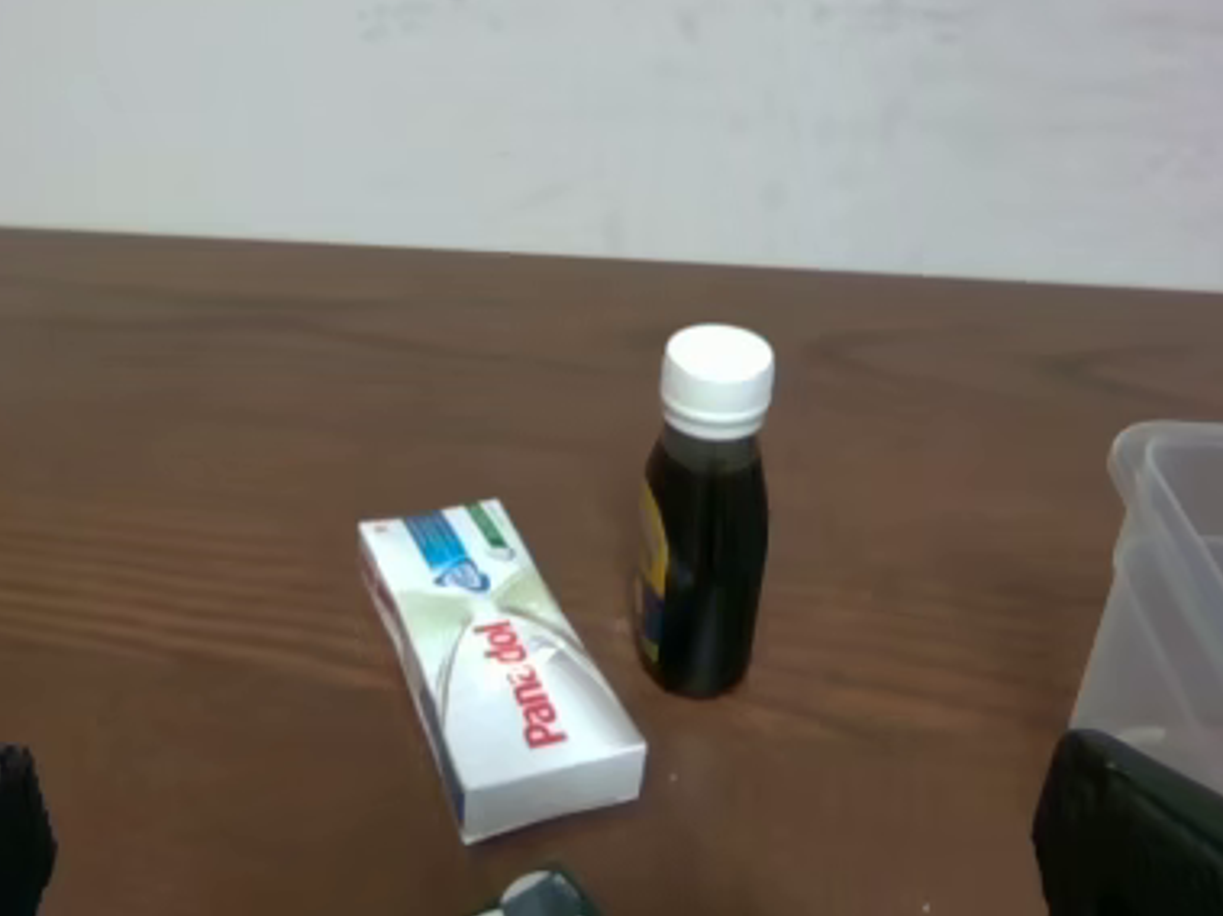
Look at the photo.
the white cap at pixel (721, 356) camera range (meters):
0.277
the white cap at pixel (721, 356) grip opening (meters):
0.028
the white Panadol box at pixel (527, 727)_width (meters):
0.049
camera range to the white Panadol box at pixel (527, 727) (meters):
0.276
